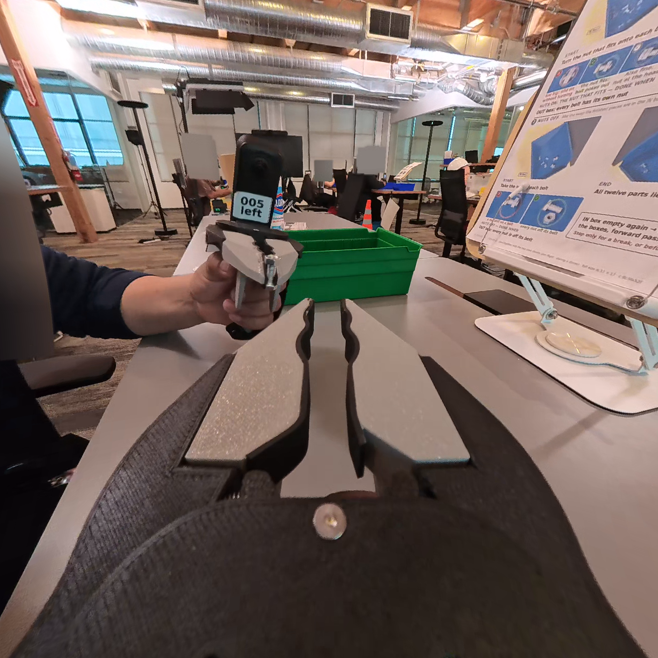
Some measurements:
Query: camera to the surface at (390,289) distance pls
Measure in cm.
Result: 56.8
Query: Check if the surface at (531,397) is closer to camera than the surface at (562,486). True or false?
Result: false
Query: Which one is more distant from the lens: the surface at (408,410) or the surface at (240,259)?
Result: surface at (240,259)
